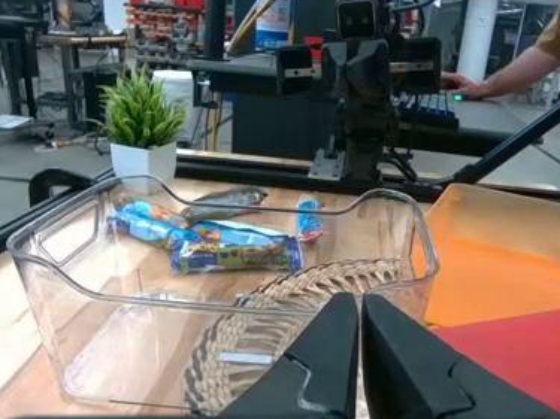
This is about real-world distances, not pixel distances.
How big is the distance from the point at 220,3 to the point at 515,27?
351.2cm

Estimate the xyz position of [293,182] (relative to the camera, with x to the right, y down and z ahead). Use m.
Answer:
(0.023, -0.043, 0.793)

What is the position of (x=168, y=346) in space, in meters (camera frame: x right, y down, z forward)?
(-0.074, 0.091, 0.322)

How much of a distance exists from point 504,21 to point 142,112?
4110 mm

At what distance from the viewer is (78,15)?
4249mm

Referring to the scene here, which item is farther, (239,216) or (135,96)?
(135,96)

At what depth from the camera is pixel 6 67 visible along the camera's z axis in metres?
4.089

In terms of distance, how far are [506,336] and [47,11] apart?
180.87 inches

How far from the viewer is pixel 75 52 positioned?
405.0cm

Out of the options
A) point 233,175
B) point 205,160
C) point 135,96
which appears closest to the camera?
point 135,96

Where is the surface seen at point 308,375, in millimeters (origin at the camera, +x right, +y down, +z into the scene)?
(4, 23, 67)

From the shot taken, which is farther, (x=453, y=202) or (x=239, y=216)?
(x=453, y=202)

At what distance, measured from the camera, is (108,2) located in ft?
13.719

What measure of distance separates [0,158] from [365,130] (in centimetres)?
339.6

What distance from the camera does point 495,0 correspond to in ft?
12.832

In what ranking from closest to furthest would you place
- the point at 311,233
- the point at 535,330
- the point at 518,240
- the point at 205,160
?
the point at 535,330
the point at 311,233
the point at 518,240
the point at 205,160

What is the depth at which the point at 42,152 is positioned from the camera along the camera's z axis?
3571 millimetres

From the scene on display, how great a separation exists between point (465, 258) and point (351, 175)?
0.264 metres

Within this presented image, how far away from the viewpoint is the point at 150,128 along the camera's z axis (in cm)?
72.0

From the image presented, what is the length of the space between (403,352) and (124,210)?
0.437 metres

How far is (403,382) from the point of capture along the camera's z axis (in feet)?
0.223

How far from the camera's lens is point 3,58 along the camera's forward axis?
13.368 feet

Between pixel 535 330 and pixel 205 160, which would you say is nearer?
pixel 535 330
